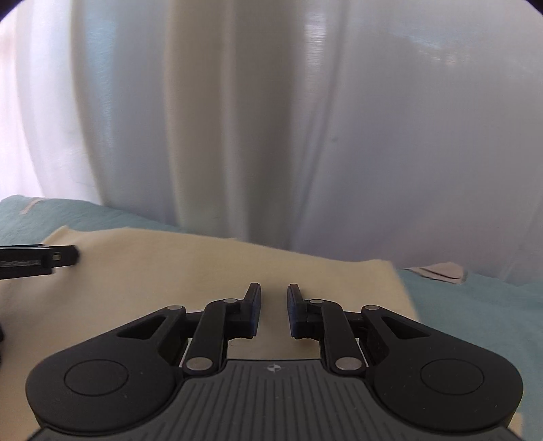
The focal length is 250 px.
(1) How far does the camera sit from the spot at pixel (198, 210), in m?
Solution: 0.298 m
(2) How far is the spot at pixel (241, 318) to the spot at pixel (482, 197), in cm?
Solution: 35.9 cm
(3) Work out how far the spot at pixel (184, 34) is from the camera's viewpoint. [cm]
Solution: 18.5 cm
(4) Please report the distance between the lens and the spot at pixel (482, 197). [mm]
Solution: 262 mm
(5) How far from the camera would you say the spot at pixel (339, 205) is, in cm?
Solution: 31.2 cm
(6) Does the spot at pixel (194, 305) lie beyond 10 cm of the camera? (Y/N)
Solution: Y
